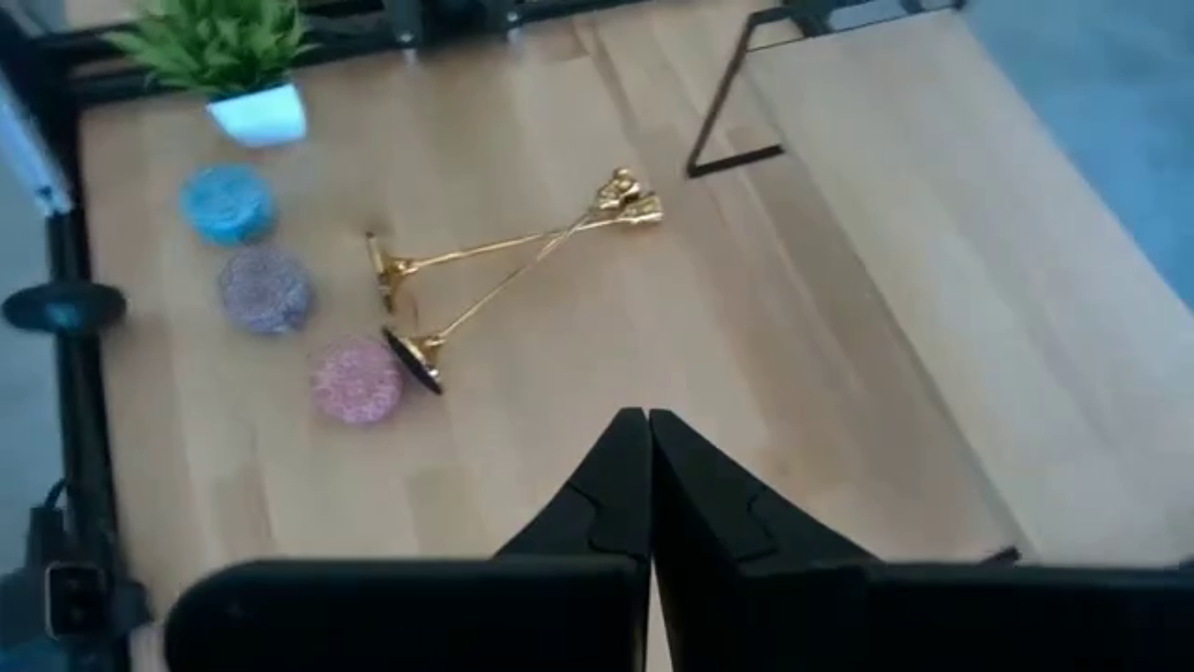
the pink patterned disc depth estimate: 43.3 centimetres
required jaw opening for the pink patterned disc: 6.0 centimetres
